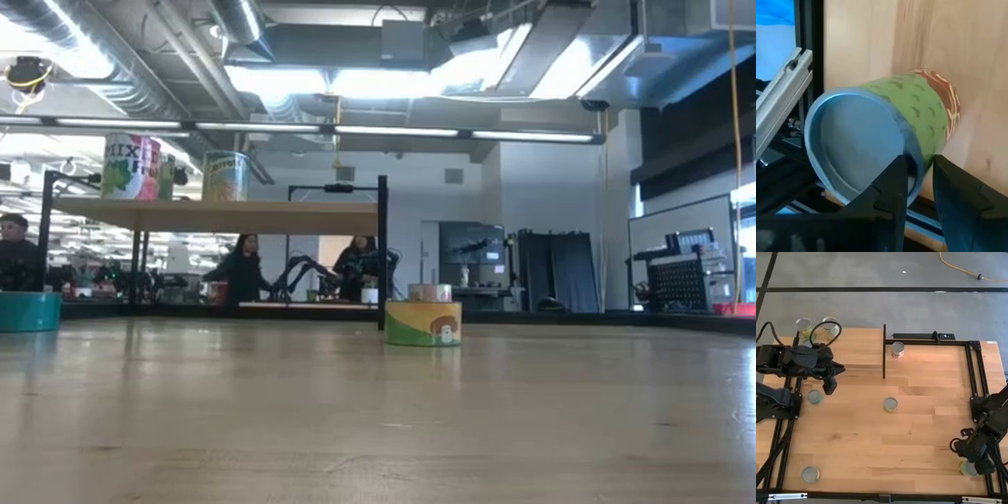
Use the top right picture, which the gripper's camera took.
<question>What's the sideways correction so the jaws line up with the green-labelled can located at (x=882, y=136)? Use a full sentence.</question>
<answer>Measured left/right from the fingertips, the green-labelled can located at (x=882, y=136) sits 0.8 in left.</answer>
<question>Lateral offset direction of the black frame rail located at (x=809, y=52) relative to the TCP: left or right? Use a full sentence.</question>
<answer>With respect to the fingers, the black frame rail located at (x=809, y=52) is located on the left.</answer>
